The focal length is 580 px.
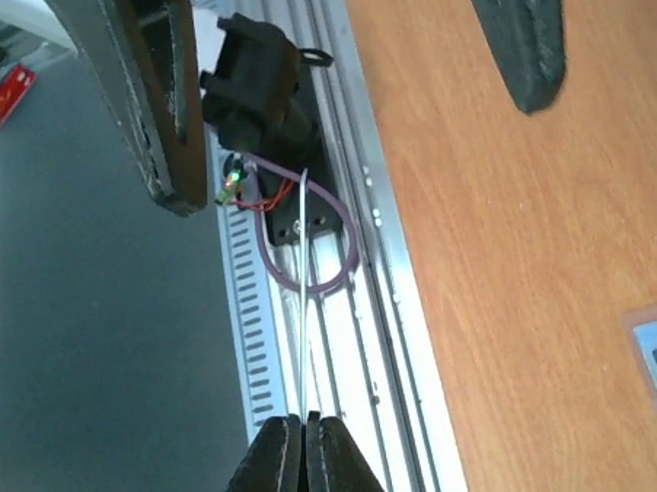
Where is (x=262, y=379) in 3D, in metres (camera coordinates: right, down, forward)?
(-0.057, 0.115, 0.493)

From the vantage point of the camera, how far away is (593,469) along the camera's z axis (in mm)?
389

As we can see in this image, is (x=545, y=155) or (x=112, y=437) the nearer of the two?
(x=545, y=155)

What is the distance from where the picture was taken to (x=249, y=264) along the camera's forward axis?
53.1 centimetres

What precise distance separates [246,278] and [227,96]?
182mm

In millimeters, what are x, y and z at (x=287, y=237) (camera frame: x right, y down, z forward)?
(-37, -7, 517)

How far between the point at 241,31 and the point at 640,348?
0.357m

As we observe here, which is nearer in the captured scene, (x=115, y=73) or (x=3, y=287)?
(x=115, y=73)

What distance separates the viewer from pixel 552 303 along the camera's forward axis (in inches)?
16.90

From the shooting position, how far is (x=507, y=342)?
433mm

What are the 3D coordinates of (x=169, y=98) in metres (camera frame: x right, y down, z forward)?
(-0.034, -0.031, 0.120)

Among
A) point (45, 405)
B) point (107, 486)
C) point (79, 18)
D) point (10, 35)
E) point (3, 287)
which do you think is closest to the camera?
point (79, 18)

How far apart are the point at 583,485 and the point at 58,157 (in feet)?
2.068

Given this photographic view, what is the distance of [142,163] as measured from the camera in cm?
10.2

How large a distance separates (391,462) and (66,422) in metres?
0.330

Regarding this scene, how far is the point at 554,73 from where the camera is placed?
93 mm

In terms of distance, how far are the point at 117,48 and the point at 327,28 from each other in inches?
20.57

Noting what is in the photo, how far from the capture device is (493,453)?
414 millimetres

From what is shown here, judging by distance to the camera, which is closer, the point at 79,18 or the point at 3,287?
the point at 79,18

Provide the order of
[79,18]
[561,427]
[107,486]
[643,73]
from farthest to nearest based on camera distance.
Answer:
[107,486], [643,73], [561,427], [79,18]

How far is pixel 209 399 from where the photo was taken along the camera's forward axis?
505 mm

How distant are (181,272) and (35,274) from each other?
201 millimetres

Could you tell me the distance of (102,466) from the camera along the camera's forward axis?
526mm
